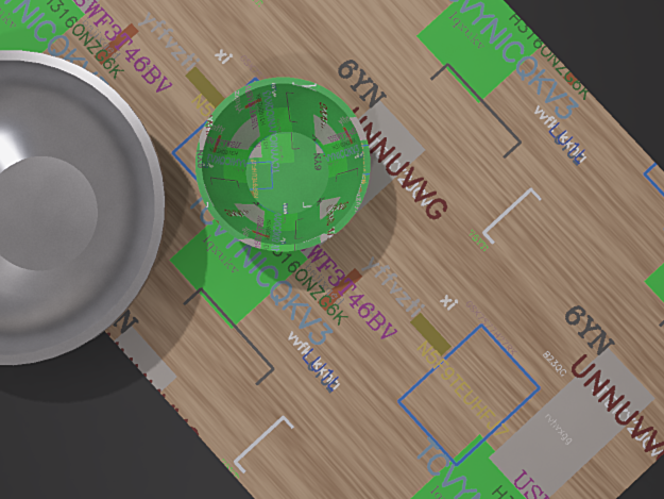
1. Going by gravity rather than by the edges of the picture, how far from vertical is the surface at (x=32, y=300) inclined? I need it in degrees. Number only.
62
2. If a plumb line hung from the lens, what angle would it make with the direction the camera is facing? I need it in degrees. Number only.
2
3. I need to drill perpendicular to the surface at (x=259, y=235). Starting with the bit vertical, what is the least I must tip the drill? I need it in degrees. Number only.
65
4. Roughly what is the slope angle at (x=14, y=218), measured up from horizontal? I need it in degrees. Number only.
0
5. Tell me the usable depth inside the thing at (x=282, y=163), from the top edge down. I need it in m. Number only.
0.030
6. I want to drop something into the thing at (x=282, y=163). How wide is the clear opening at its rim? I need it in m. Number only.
0.076
